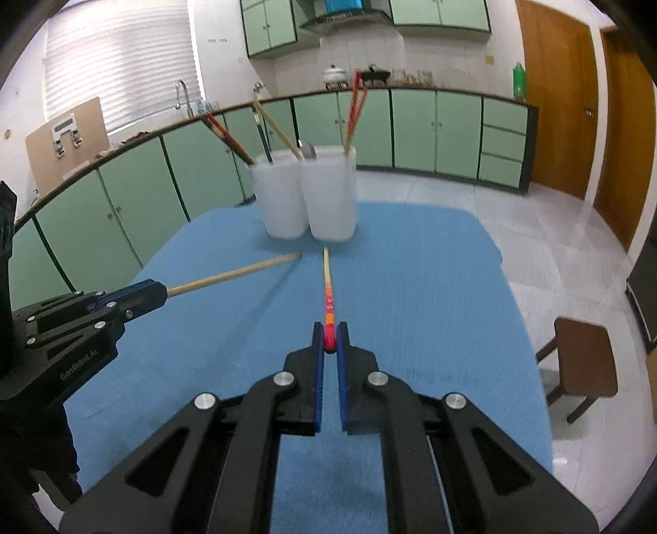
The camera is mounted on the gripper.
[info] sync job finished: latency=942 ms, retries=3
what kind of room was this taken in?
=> it looks like a kitchen, with cabinets and a counter running along the walls.
check: width of the cups located at (331, 197) < 3 centimeters? Return a boolean.
=> False
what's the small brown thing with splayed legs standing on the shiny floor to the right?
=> it's a small wooden stool.
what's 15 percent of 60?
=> it's 9
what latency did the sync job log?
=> 942 ms
Please report the distance between the lens and the cups located at (331, 197). Report lengths in cm.
=> 31.8
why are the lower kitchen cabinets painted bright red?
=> they're not red, they're light green.
